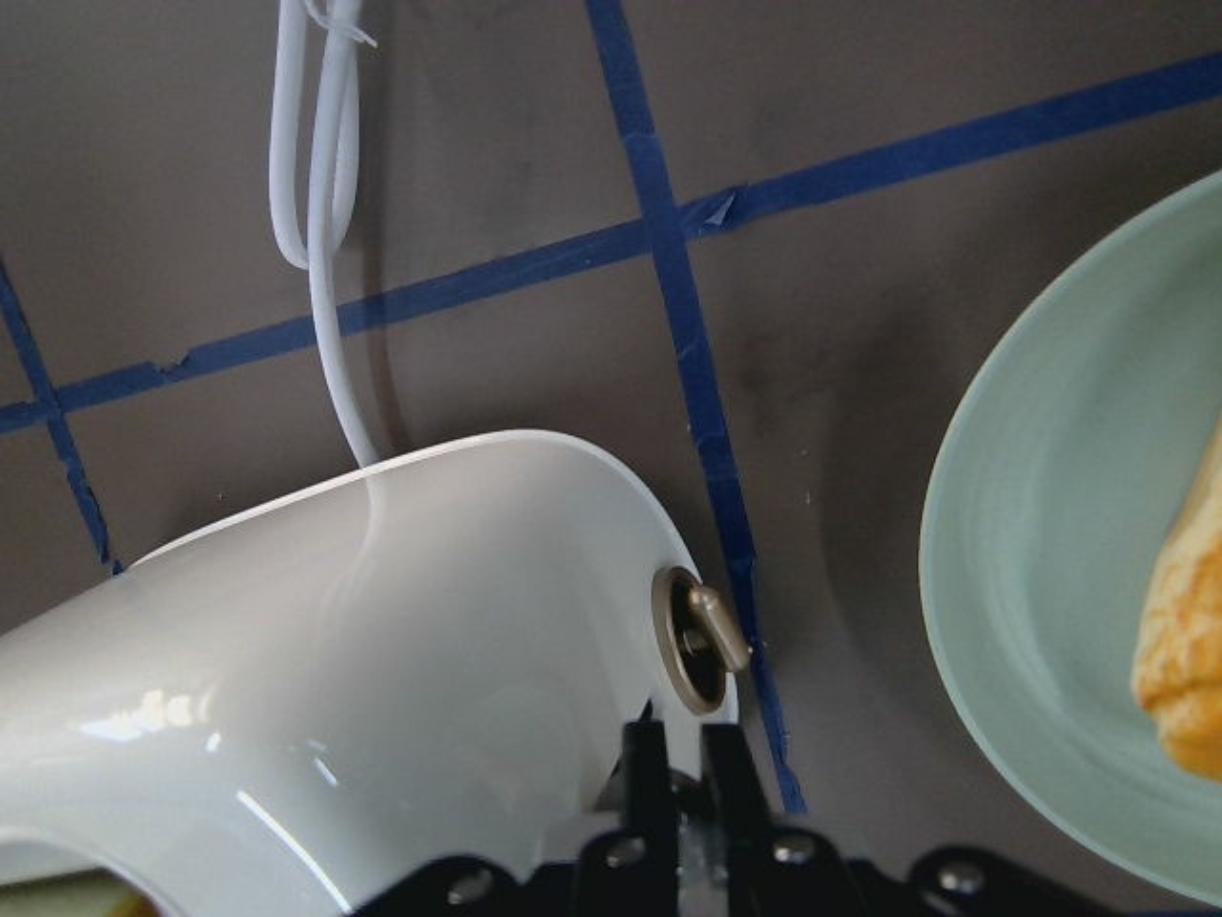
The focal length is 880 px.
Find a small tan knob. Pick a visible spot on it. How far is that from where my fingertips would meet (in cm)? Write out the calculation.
Where the fingertips would meet: pixel (682, 784), depth ≈ 16.0 cm
Small tan knob: pixel (692, 640), depth ≈ 22.9 cm
Forward = object depth - fingertip depth = 22.9 - 16.0 = 6.9 cm
Right of the fingertips ≈ 0.7 cm
Down from the fingertips ≈ -1.1 cm
Straight-line distance = √(forward² + right² + down²) = √(6.9² + 0.7² + (-1.1)²) = 7.0 cm
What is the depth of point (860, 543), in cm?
25.9
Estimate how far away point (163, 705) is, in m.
0.141
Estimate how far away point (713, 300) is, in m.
0.251
